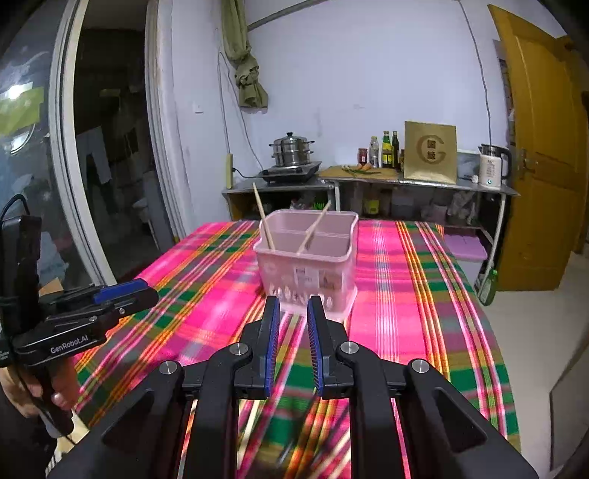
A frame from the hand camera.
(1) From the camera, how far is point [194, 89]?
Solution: 107.7 centimetres
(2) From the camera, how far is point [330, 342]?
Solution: 8.2 centimetres
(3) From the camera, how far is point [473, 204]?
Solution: 117.9 centimetres
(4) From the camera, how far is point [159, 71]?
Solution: 88.1 centimetres
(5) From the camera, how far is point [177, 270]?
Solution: 52.0 centimetres
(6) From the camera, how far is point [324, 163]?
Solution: 161.9 centimetres
